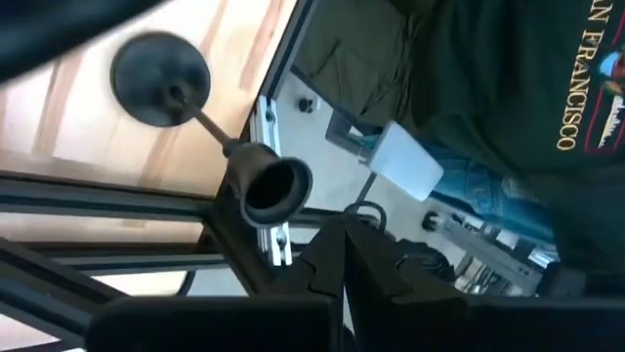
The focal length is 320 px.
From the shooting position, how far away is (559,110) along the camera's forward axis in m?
0.474

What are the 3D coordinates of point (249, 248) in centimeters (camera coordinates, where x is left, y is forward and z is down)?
(5.2, 25.1, 5.5)

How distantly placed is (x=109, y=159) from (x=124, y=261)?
0.093 metres

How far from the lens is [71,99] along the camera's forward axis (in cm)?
21.9

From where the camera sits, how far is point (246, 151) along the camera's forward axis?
5.36 inches

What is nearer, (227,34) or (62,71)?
(62,71)

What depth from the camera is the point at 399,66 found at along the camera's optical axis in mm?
644

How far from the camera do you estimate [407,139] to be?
62.7cm

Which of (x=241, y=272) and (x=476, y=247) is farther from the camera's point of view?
(x=476, y=247)

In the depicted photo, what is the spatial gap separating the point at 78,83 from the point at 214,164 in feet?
0.420

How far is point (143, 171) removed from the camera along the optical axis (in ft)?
0.900

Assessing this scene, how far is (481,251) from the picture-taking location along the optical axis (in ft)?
9.215

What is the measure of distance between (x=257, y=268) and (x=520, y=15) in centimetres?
55.6

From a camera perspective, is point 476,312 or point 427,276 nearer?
point 476,312

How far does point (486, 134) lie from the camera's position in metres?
0.575

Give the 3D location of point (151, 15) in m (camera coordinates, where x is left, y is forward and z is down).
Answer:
(0.117, 0.225, -0.118)

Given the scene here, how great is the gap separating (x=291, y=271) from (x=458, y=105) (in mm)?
602

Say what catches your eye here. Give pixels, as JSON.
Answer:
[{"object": "small multicoloured emblem", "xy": [612, 72]}]
